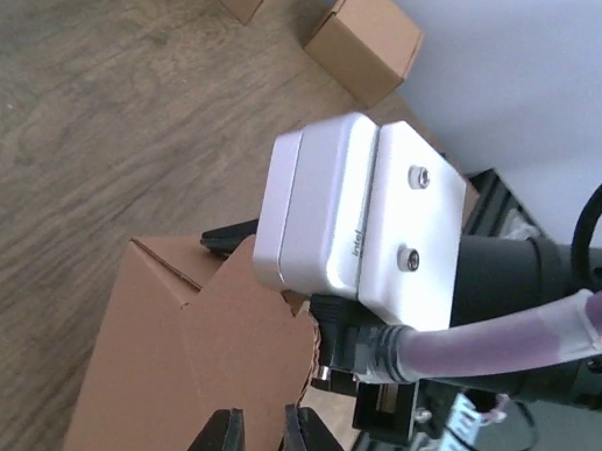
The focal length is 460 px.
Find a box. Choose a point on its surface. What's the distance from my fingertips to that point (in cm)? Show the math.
Where the fingertips would meet: at (264, 434), depth: about 9.5 cm
Box: at (365, 42), depth: about 50.6 cm
Forward = object depth - fingertip depth = 50.6 - 9.5 = 41.1 cm
Right of the fingertips: about 11.4 cm
Down from the fingertips: about -28.7 cm
Total distance = sqrt(forward^2 + right^2 + down^2) = sqrt(41.1^2 + 11.4^2 + (-28.7)^2) = 51.4 cm
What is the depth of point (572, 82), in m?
0.551
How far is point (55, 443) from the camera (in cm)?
31.2
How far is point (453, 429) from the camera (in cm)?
50.0
